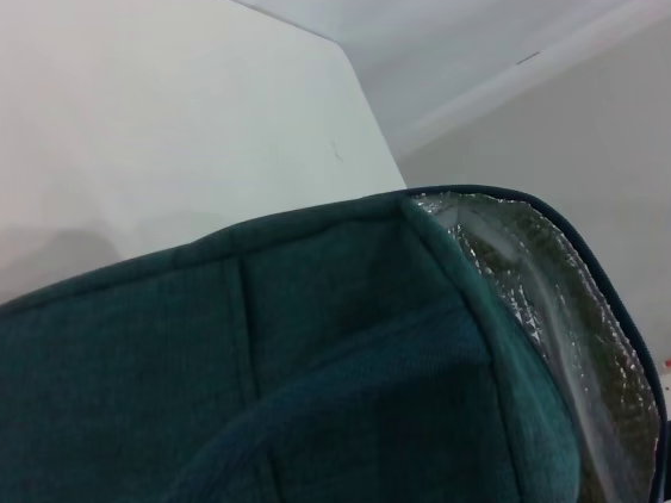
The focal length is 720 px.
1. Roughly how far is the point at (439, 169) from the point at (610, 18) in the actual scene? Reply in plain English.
The point at (439, 169) and the point at (610, 18) sit about 46.2 cm from each other.
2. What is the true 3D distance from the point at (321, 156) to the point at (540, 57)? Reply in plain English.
The Euclidean distance from the point at (321, 156) to the point at (540, 57) measures 65.9 cm.
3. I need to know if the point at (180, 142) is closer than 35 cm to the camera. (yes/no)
No.
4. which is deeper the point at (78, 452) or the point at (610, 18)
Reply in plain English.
Comparing the point at (610, 18) and the point at (78, 452), the more distant object is the point at (610, 18).
